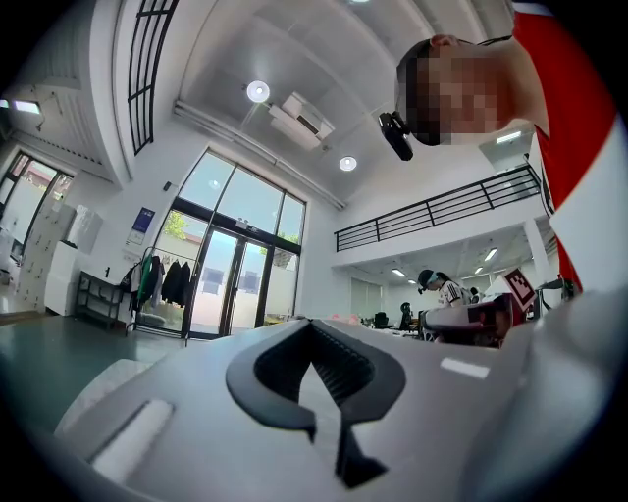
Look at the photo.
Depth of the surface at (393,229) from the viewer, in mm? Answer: 3873 millimetres
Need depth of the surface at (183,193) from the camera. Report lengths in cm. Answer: 253 centimetres
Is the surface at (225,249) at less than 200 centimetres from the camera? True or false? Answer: false
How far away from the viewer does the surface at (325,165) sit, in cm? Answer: 504 centimetres
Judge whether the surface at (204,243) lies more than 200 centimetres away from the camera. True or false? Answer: true
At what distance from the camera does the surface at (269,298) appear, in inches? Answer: 139 inches
